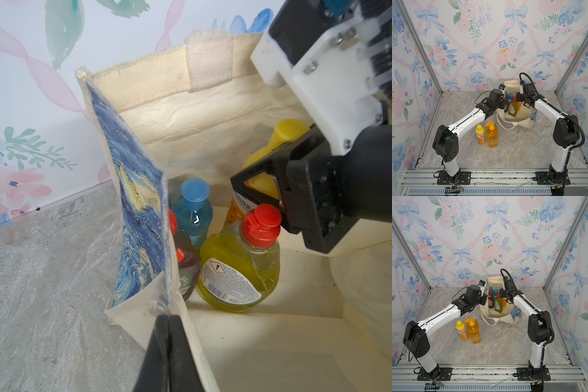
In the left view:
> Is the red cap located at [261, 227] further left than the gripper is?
No.
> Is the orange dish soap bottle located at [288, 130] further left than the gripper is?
No.
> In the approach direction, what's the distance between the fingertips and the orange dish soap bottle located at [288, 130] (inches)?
About 4.8 in along the axis.
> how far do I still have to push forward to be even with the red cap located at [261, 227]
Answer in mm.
85 mm more.
